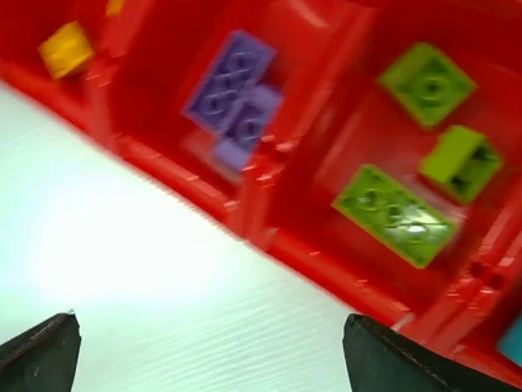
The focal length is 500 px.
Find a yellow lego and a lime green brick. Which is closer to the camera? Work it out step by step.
Yellow lego: at (65, 52), depth ≈ 37.3 cm
Lime green brick: at (411, 227), depth ≈ 29.1 cm
Depths: 29.1 < 37.3
Closer to the camera: lime green brick
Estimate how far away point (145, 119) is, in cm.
34.7
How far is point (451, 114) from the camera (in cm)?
29.9
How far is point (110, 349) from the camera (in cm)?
38.6
